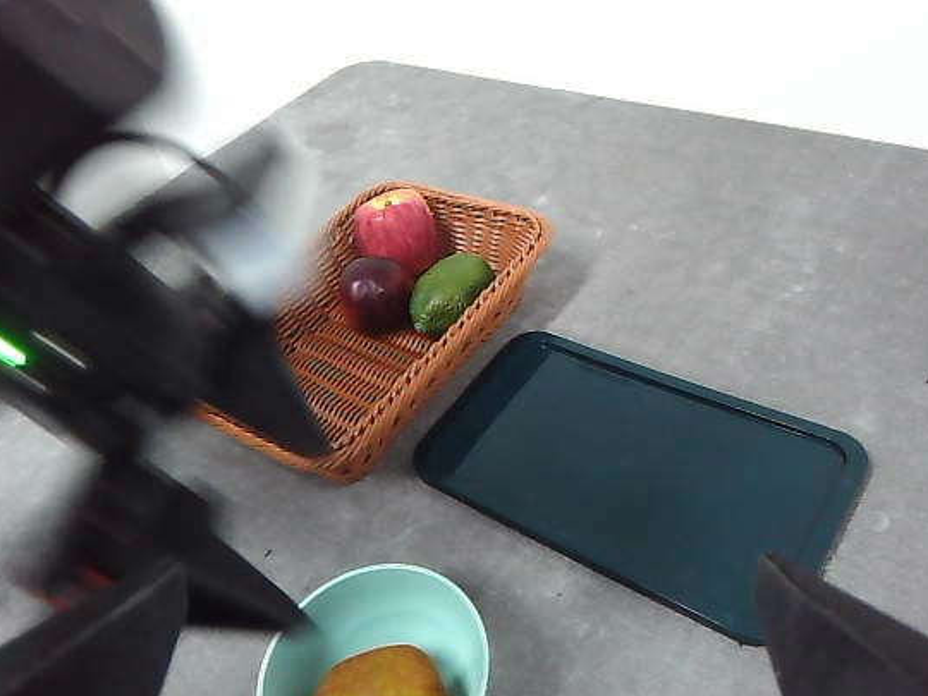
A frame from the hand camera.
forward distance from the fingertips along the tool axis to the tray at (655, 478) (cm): 34.7
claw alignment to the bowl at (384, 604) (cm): left by 5.0, then down by 20.3
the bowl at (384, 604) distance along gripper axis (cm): 27.0
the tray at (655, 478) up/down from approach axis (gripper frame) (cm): down by 16.2
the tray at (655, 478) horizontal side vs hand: right
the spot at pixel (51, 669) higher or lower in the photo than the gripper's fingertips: lower
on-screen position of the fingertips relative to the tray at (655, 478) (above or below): below
